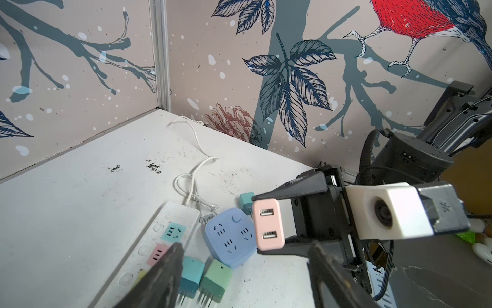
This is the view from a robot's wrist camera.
Question: Answer false or true: the white power strip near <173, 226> is to the left of the pink plug near <270, 240>.
Answer: true

Question: Seen from the wrist camera, if the arm fetches the white power strip and brings it back to the gripper's starting point, is the trip out a move to the left?
Answer: yes

Question: Which side of the teal plug near <193, 267> is the pink plug near <270, 240> not on, left or right?
Answer: left

